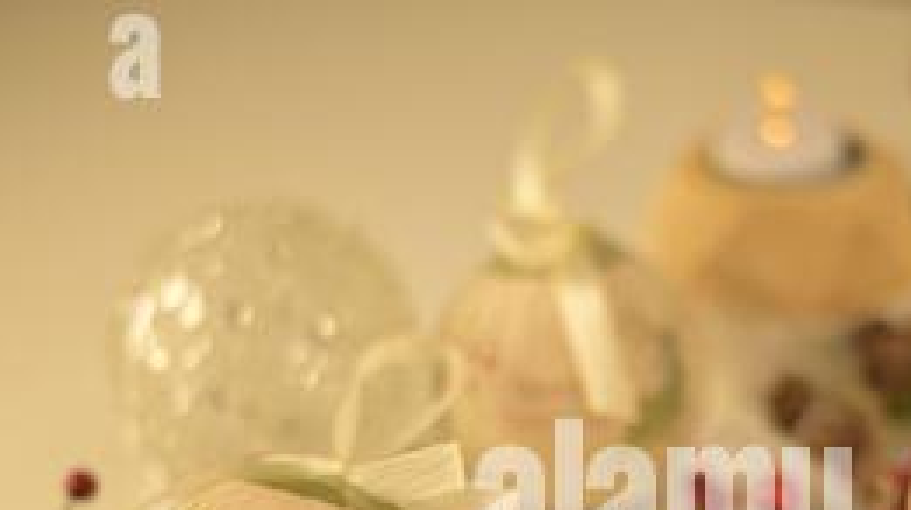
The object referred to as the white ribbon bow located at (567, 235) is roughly 79 mm long.
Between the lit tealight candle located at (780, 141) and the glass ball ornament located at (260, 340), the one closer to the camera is the glass ball ornament.
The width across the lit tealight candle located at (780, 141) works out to 37 mm.
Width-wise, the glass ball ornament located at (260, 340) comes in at 73 mm.
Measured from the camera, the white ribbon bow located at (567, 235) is 717 mm away.
